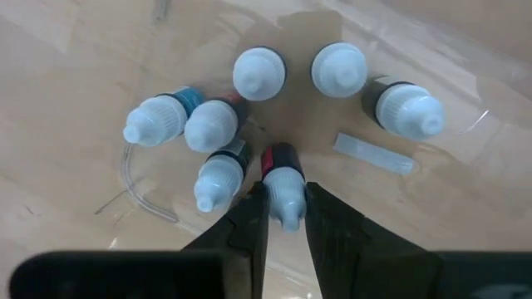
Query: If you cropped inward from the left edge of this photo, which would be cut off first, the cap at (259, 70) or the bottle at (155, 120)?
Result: The bottle
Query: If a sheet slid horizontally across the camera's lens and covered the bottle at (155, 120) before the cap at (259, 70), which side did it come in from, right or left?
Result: Left
